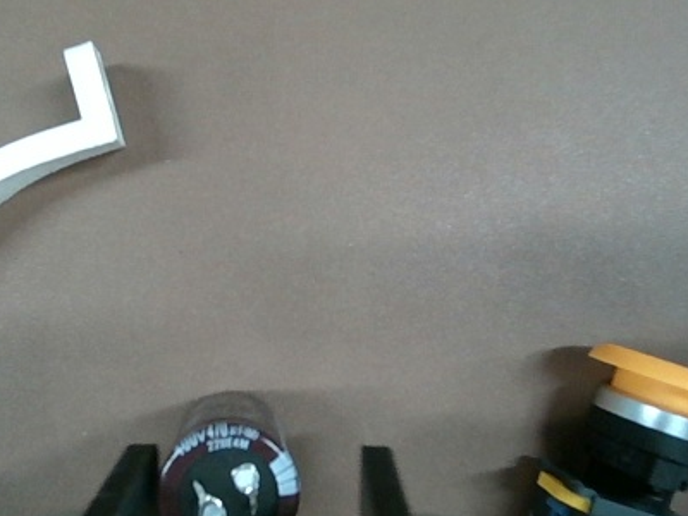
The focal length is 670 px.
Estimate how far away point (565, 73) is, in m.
0.194
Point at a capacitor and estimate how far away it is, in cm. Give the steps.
Location: (229, 503)
Edges: (162, 467), (300, 494)
Size in pixels = sqrt((300 - 162)^2 + (494 - 467)^2) = 141 px
Actual size ≈ 2.9 cm
Distance from the camera = focal length * actual size / size in pixels = 670 * 2.9 / 141 = 13.8 cm
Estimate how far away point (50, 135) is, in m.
0.159
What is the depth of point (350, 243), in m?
0.186
